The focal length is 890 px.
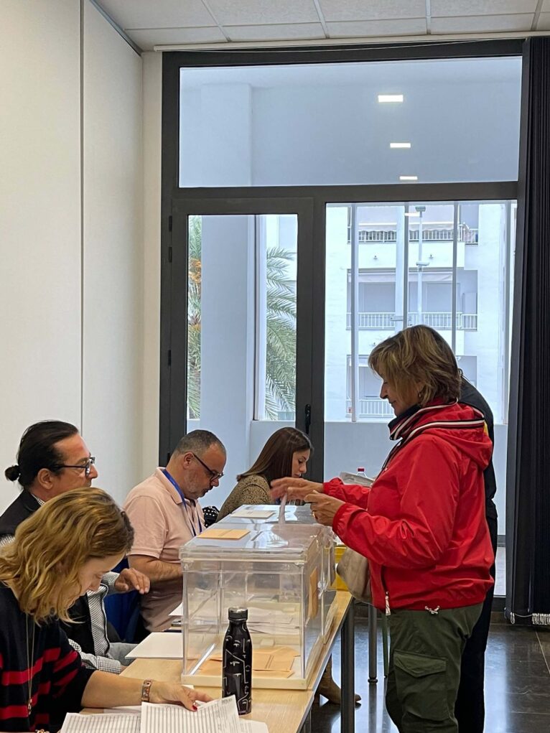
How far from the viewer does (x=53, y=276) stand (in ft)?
12.8

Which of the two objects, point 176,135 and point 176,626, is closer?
point 176,626

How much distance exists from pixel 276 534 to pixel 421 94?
3537 millimetres

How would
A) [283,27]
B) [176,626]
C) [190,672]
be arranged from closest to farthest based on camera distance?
[190,672], [176,626], [283,27]

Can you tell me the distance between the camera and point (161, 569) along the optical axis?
9.68 feet

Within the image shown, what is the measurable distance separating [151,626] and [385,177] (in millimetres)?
3064

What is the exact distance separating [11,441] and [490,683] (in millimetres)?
2363

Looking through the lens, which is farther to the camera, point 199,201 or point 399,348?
point 199,201

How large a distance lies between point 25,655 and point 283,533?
0.76 m

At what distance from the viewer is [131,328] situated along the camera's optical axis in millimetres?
5004

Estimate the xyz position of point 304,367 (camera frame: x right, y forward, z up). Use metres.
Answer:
(0.17, 5.12, 0.00)

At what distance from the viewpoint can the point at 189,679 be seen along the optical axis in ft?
6.59

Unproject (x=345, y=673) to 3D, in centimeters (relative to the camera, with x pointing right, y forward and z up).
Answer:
(23, 295, -102)

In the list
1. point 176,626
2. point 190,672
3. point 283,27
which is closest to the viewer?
point 190,672

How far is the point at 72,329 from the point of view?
4117mm

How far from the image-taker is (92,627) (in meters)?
2.47

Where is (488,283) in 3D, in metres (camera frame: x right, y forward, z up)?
(1.23, 5.10, 0.48)

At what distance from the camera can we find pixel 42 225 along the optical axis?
12.4 ft

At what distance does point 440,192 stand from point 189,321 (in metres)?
1.63

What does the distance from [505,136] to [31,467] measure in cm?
353

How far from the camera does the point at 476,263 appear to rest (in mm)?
5102

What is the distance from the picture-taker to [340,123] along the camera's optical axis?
5125mm

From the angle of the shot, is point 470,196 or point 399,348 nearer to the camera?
point 399,348
